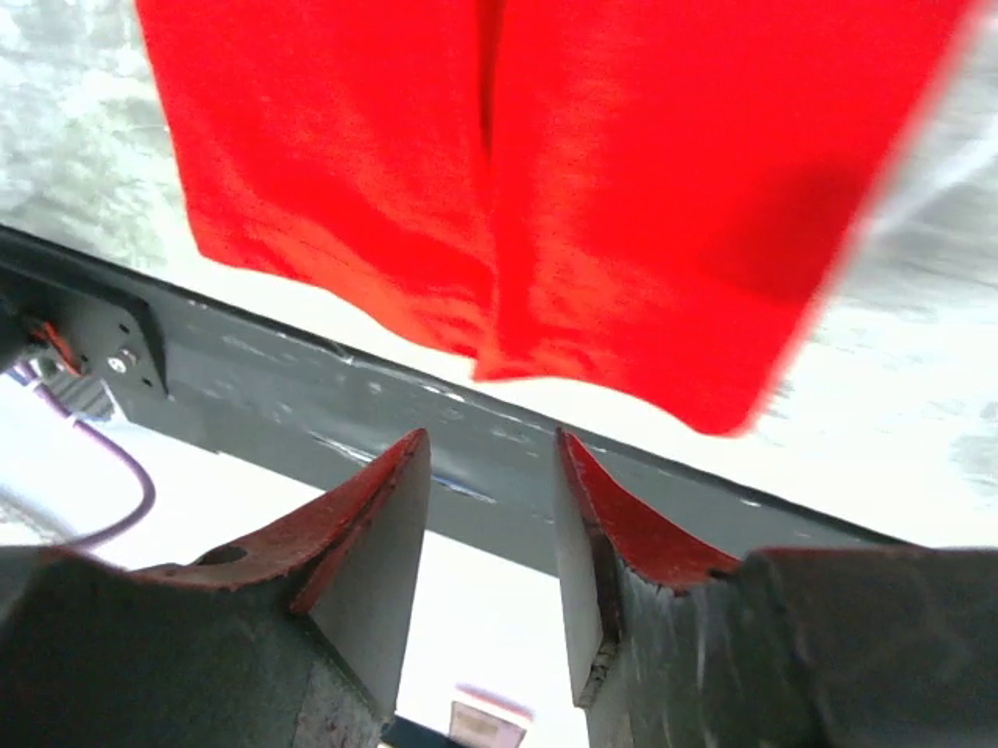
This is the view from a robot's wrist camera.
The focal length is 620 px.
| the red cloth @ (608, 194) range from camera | 17.5 centimetres. |
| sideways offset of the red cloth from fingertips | 3.3 centimetres to the right. |
